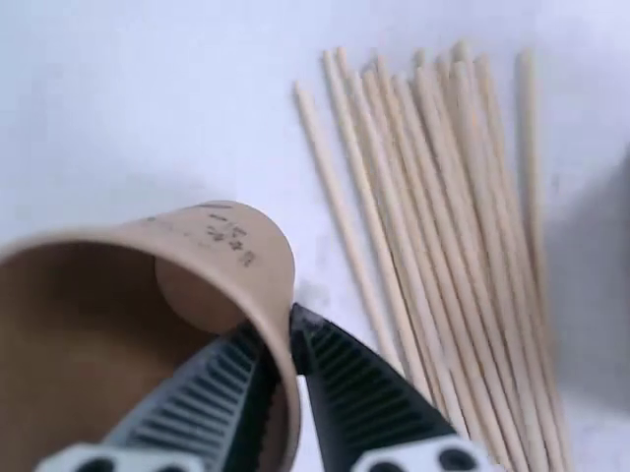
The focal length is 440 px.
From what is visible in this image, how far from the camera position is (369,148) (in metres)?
0.200

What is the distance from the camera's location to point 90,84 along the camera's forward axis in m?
0.216

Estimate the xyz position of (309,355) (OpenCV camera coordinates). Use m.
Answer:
(-0.002, 0.030, 0.112)

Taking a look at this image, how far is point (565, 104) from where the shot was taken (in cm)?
18.8

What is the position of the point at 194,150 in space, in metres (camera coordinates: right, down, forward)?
(-0.058, -0.041, 0.212)

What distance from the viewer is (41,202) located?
0.738ft

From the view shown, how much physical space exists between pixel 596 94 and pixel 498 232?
0.069 metres

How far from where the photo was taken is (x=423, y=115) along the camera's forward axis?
0.196 meters

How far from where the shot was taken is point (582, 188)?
0.623ft

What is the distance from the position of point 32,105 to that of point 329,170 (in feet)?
0.496

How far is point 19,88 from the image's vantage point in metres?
0.221

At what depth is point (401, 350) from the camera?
8.13 inches

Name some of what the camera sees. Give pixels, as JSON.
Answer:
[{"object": "paper cup", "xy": [117, 296]}]

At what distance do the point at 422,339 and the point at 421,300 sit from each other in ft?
0.061

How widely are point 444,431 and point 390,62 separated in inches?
6.29
